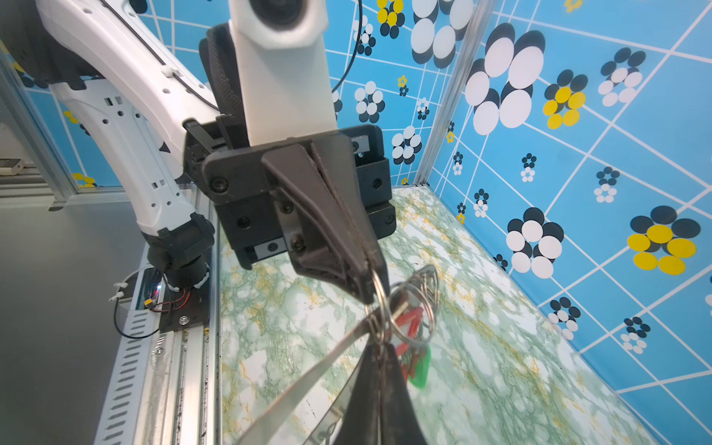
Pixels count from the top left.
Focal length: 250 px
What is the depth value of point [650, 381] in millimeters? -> 498 mm.
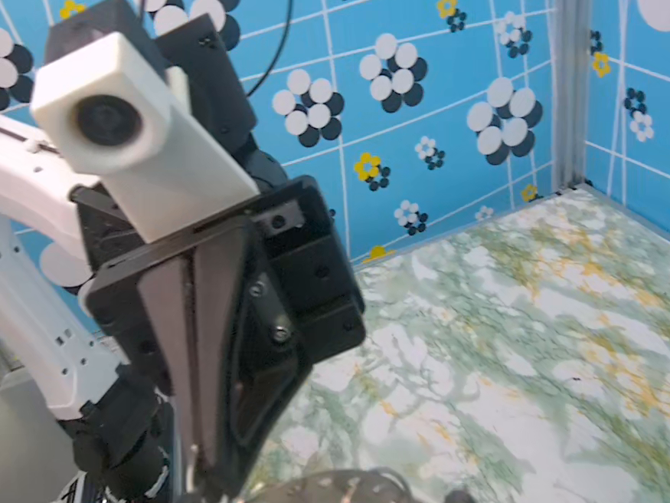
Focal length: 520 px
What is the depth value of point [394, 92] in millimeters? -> 804 mm.
